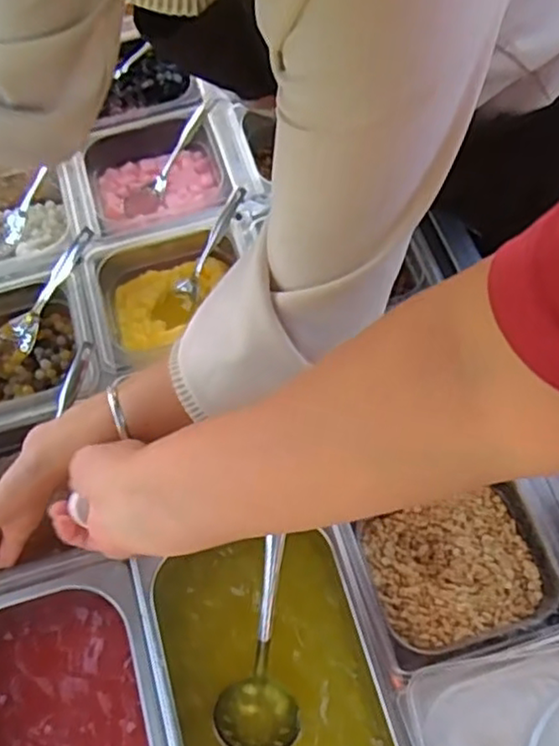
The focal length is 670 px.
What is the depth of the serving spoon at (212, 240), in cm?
72.9
